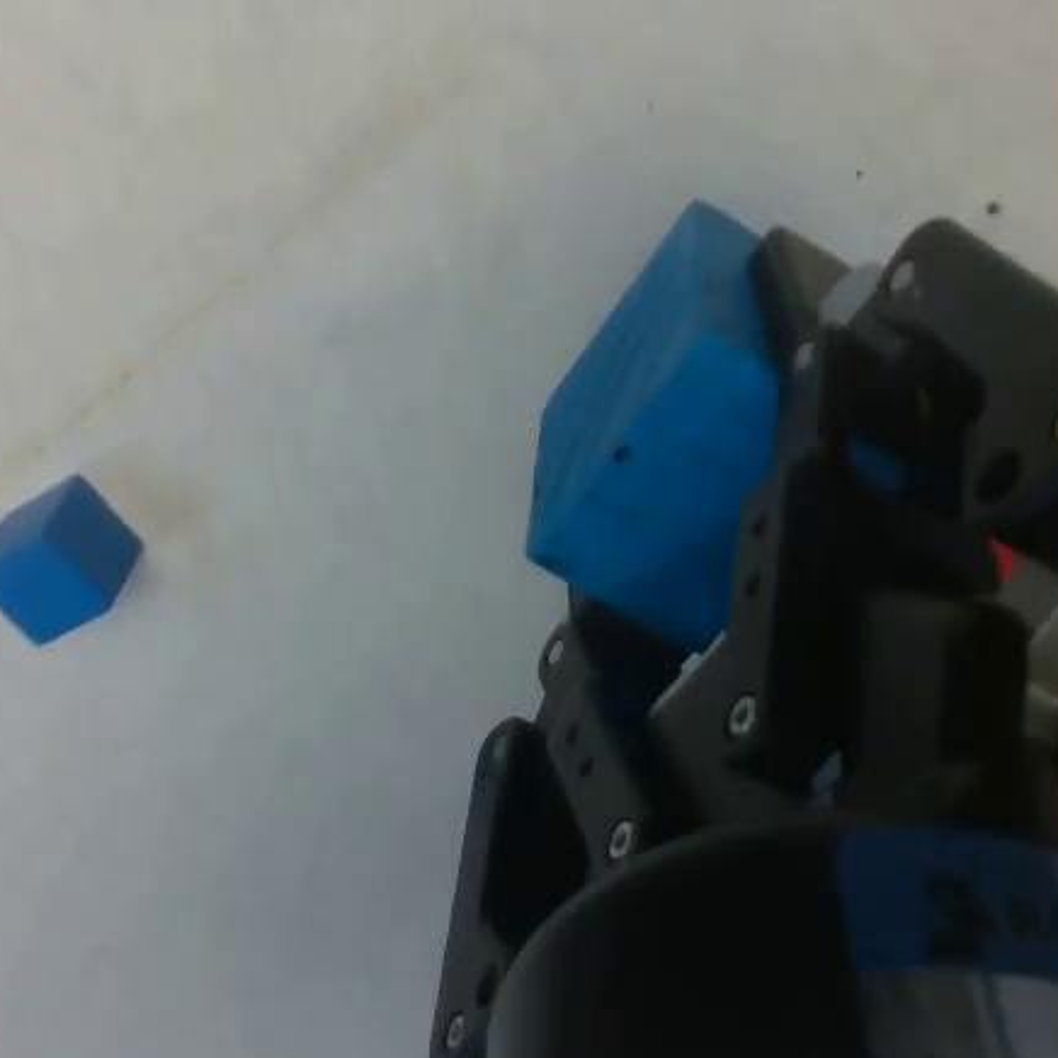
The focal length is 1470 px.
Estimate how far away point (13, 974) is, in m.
0.533
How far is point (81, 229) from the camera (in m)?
0.360
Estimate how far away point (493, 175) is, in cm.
34.3
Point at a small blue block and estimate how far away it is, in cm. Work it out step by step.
Position in the image: (57, 559)
Edge pixels: (4, 613), (111, 507)
Span in pixels = √((111 - 4)² + (613 - 507)²) = 151 px
Real span ≈ 4.0 cm
Distance = focal length × real span / span in pixels = 1470 × 4.0 / 151 = 38.9 cm
